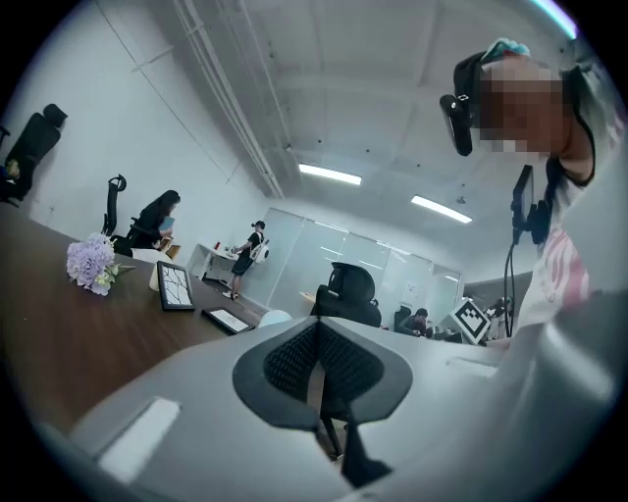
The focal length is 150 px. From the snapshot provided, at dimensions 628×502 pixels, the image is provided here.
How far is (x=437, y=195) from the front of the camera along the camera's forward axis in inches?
110.29

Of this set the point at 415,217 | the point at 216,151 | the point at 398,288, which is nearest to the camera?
the point at 216,151

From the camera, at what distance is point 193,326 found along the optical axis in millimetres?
297

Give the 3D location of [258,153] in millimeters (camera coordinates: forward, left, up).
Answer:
(2434, 1100, 1788)

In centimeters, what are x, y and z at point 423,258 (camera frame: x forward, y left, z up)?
(309.4, -254.3, -26.0)

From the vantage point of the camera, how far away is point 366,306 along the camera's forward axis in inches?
23.69

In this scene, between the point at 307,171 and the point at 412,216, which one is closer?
the point at 307,171

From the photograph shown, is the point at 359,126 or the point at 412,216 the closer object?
the point at 359,126

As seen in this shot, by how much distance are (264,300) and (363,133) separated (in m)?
4.010

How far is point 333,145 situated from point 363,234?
2141mm

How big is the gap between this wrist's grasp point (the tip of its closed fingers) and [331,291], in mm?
711

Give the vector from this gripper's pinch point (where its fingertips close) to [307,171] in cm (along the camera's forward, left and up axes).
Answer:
(259.8, 18.4, 155.0)

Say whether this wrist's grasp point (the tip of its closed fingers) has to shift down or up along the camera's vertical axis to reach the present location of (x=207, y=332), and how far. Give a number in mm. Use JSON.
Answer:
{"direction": "down", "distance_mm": 175}

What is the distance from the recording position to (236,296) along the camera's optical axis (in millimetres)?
2902

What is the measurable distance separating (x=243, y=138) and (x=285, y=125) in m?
0.807

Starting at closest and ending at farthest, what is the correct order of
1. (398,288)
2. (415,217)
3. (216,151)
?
1. (216,151)
2. (398,288)
3. (415,217)

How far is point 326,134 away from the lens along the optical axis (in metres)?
2.663

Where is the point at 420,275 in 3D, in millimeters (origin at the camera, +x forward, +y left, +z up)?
(2984, -2386, -635)

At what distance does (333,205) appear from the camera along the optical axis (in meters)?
3.748

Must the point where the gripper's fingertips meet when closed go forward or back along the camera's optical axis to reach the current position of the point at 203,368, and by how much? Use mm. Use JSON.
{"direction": "back", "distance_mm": 62}

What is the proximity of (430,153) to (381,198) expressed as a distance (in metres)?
1.672

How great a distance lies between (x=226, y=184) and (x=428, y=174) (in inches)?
163.64

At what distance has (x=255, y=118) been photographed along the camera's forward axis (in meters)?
2.294

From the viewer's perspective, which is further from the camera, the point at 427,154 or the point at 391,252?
the point at 391,252

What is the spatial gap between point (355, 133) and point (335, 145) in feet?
1.798

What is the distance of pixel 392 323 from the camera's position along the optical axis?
2.731m

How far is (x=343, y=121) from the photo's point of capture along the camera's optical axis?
2260mm
